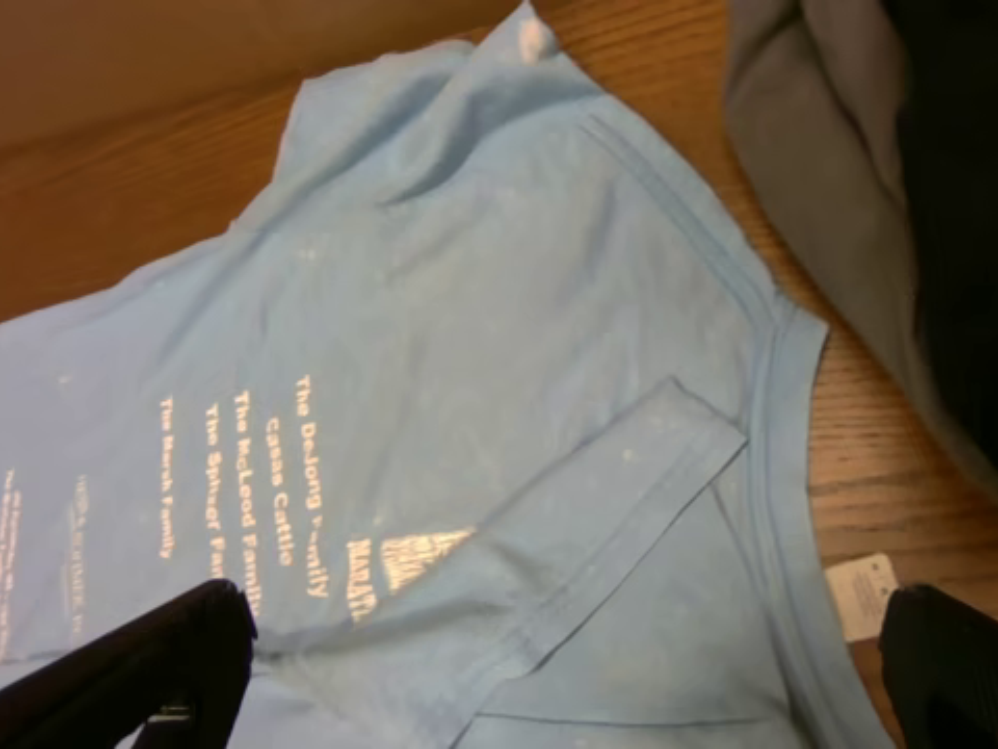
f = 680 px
**Gripper yanks the white tag at (859, 581) sideways, camera view: which way does it go, left or right?**
left

**Taking the white tag at (859, 581) as zero, is the gripper's sideways error toward the camera's right or left?**
left

